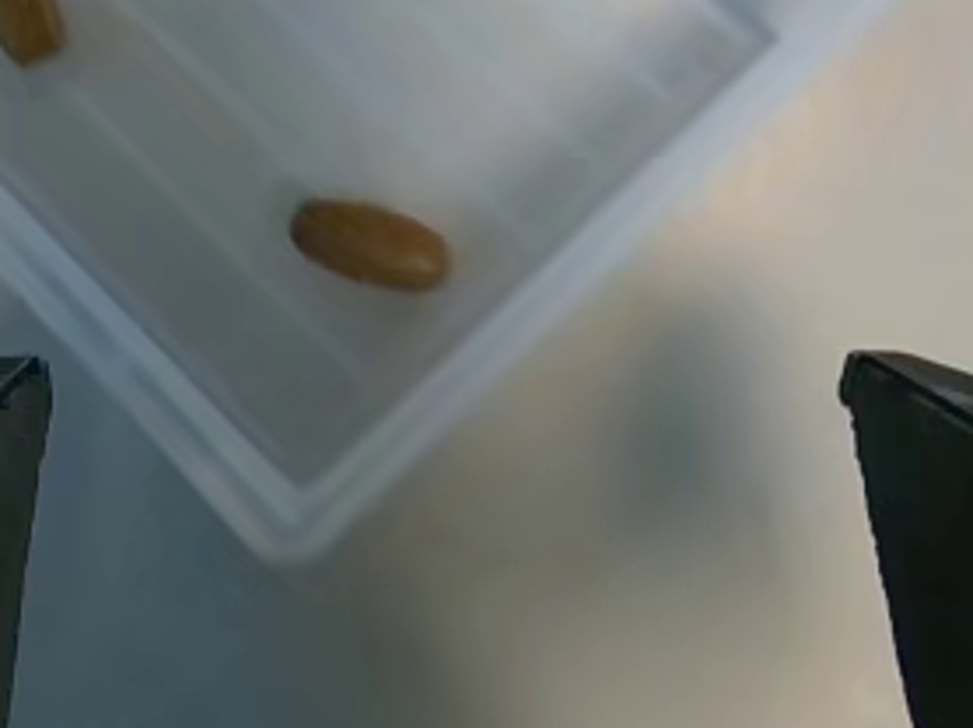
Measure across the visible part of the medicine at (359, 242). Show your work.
Actual span ≈ 2.0 cm
Edges: (292, 229), (450, 261)
Apparent span = √((450 - 292)² + (261 - 229)²) = 161 px
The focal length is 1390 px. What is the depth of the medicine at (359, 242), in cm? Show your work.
Depth = focal length × actual span / apparent span = 1390 × 2.0 / 161 = 17.3 cm
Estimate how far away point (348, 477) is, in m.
0.17
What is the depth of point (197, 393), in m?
0.17
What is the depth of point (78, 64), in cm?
18.9
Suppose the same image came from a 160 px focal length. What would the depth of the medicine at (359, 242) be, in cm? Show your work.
Depth = focal length × actual span / apparent span = 160 × 2.0 / 161 = 2.0 cm
